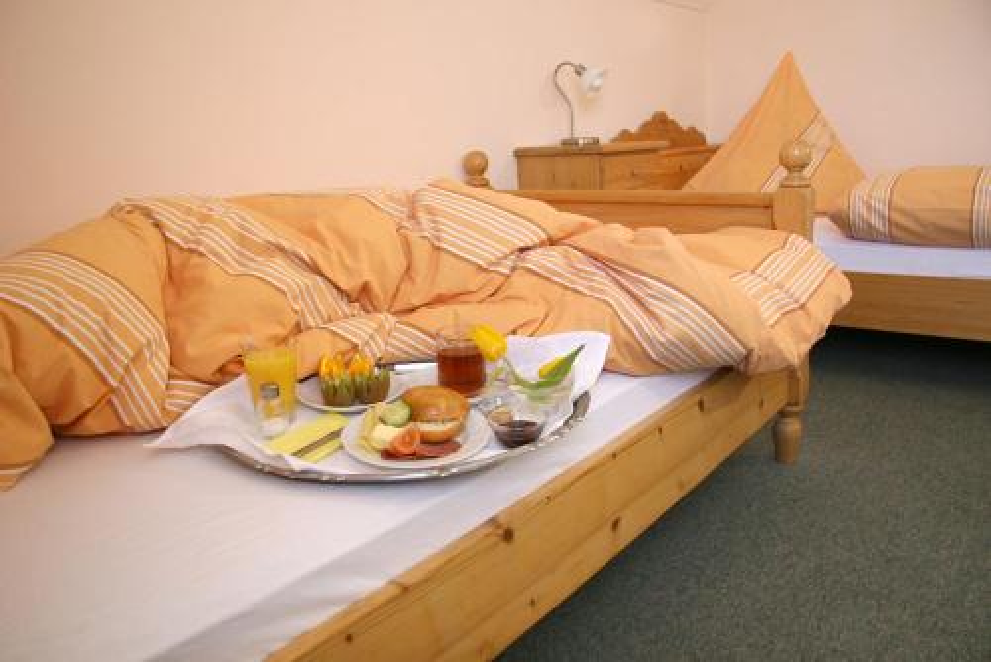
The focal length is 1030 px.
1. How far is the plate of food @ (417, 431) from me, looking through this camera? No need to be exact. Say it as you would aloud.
One hundred twenty-five centimetres.
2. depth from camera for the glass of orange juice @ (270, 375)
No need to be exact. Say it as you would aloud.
One hundred thirty-four centimetres.
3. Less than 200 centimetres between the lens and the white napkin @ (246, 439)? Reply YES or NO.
YES.
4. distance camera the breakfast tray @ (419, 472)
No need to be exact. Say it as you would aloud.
One hundred eighteen centimetres.
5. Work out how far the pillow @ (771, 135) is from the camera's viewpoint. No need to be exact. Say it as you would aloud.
Three hundred forty centimetres.
